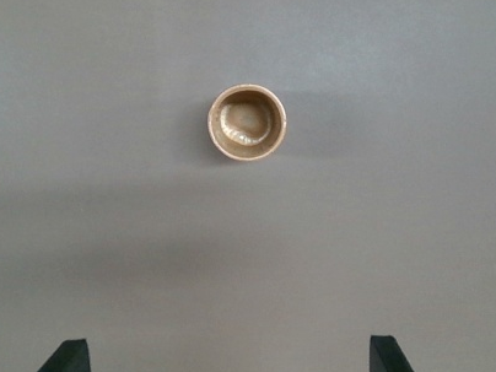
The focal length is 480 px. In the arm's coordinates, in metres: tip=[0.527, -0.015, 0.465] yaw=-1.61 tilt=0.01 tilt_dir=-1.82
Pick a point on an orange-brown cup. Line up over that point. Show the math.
Orange-brown cup: at (247, 118)
Spot straight below the gripper: (248, 176)
Gap right in the picture: about 0.000 m
Gap up in the picture: about 0.077 m
Picture right, in the arm's axes = (cos(yaw), sin(yaw)) = (cos(-1.61), sin(-1.61)) = (-0.039, -0.999)
Picture up, in the arm's axes = (-sin(yaw), cos(yaw)) = (0.999, -0.039)
Move = gap right * picture right + gap up * picture up = 0.000 * (-0.039, -0.999) + 0.077 * (0.999, -0.039) = (0.077, -0.003) m
Goal = tip + move = (0.527, -0.015) + (0.077, -0.003) = (0.604, -0.018) m
Length of the move = sqrt(0.077^2 + (-0.003)^2) = 0.077 m
Lined up already (within 0.02 m)? 0.077 >= 0.02, so no
